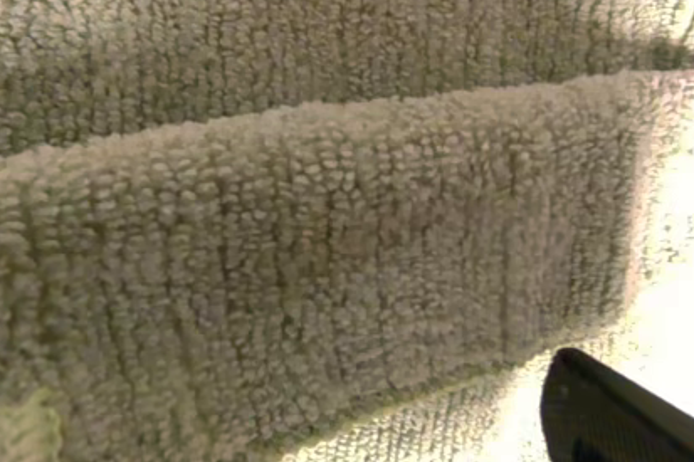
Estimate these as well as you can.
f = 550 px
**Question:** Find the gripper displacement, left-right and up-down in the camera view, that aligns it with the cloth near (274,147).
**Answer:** 0.003 meters to the left, 0.044 meters up

